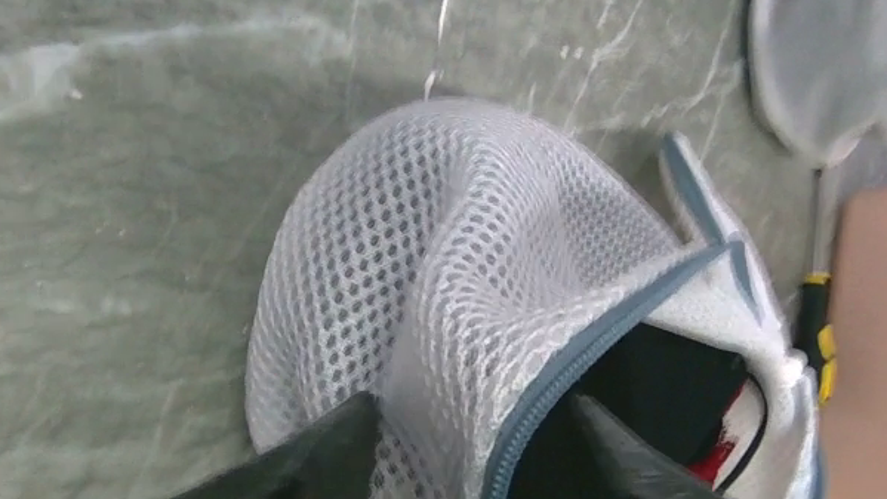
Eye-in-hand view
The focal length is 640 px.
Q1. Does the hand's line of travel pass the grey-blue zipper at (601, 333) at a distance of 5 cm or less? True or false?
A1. true

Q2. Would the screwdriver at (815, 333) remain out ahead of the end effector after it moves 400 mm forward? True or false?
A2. false

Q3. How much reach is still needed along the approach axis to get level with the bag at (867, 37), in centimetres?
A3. It's 27.4 cm.

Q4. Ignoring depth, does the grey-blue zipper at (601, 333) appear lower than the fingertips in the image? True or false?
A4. False.

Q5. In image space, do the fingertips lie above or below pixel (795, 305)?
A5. In the shot, the fingertips are below pixel (795, 305).

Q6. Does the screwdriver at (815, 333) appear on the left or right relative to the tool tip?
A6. Right.

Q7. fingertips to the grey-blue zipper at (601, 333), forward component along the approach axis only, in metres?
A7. Still 0.008 m.

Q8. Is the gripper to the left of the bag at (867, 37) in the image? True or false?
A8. true

